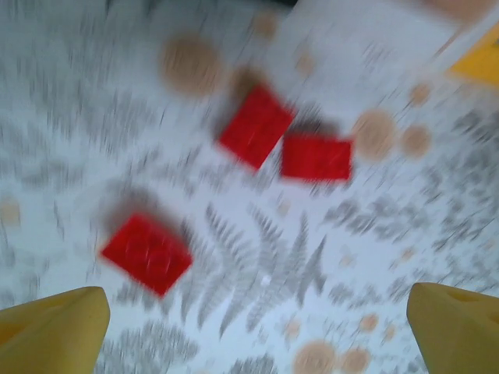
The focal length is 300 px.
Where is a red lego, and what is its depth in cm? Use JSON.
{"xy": [143, 248], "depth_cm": 18.1}
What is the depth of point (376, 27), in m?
0.185
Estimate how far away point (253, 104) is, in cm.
19.1
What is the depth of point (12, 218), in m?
0.180
